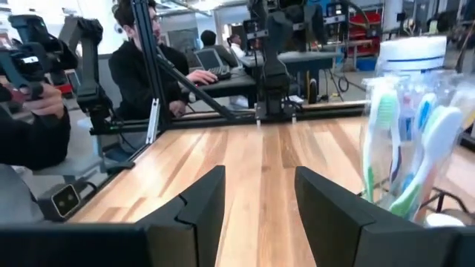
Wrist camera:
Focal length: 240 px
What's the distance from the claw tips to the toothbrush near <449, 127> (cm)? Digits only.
14.6

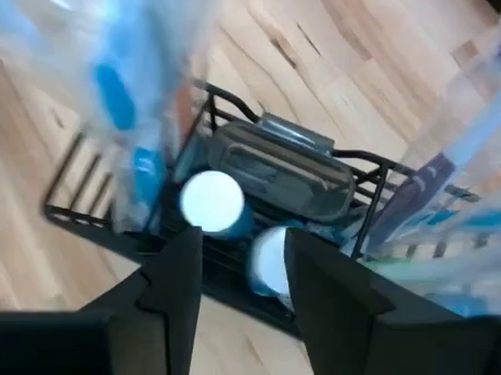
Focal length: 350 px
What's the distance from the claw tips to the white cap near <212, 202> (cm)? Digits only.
2.4

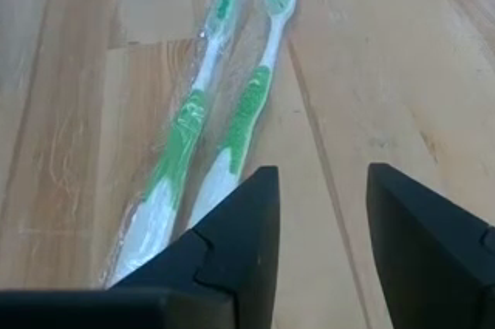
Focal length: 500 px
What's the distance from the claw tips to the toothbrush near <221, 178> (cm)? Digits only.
8.0

